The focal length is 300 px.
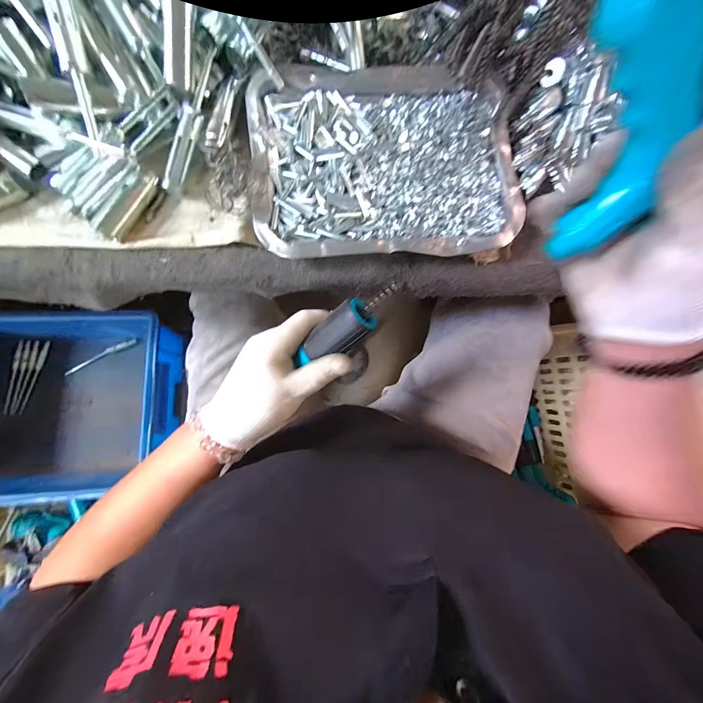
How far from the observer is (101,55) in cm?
23.9

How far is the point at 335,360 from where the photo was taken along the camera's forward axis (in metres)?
0.242

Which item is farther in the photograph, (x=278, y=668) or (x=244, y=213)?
(x=244, y=213)

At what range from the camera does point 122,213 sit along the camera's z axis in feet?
0.873

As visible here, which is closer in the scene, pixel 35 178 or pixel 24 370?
pixel 35 178

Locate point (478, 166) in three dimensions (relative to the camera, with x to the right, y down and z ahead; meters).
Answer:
(0.129, -0.188, 0.299)

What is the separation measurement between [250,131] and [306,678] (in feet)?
1.274

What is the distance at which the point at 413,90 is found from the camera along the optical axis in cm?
29.8

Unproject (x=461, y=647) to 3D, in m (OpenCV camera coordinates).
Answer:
(0.053, 0.143, 0.143)

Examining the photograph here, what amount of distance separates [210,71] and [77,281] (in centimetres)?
23.2

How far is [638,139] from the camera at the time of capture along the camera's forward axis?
161 millimetres

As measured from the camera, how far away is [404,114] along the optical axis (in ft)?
0.986

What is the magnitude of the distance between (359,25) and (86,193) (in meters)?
0.292

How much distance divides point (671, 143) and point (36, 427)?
2.748ft

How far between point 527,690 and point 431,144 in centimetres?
39.9

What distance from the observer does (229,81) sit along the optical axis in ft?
0.943

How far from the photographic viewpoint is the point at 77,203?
264 mm

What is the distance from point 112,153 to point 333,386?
25.73 inches

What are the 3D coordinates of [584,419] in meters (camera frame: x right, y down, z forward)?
(0.211, 0.061, 0.267)

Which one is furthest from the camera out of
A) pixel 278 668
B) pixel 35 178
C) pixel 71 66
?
pixel 35 178

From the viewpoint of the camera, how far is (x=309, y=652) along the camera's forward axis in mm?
140

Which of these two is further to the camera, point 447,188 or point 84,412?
point 84,412

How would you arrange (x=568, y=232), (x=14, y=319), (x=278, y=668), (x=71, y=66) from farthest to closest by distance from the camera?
(x=14, y=319), (x=71, y=66), (x=568, y=232), (x=278, y=668)
